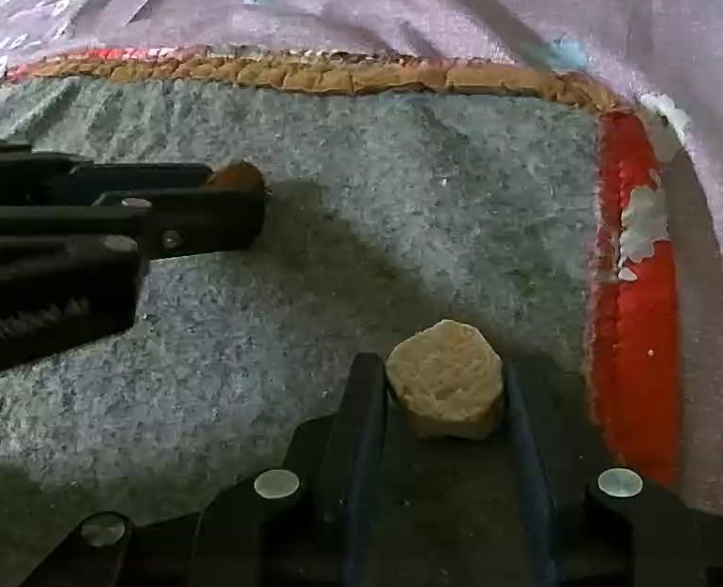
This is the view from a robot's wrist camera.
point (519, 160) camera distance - 15 cm
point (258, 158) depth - 20 cm
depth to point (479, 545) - 11 cm
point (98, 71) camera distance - 26 cm
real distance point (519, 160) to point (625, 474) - 10 cm
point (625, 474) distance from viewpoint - 8 cm
